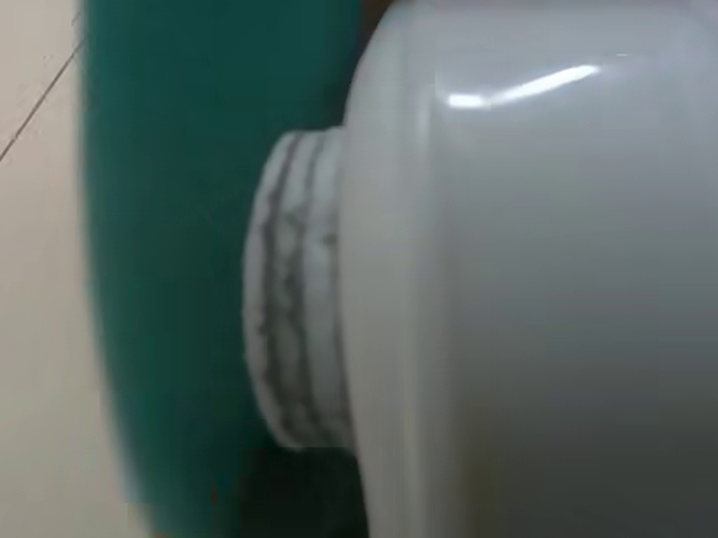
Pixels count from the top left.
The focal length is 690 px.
Seen from the camera, the white box near <628, 287> lies at a depth of 53 millimeters.
Measured point to point, pixel <683, 72> and the white box near <628, 287> are 20 millimeters apart.
The distance between the lens and pixel <297, 481> is 68 millimeters.
From the viewpoint of this photo, pixel <594, 268> is 54 millimeters away.
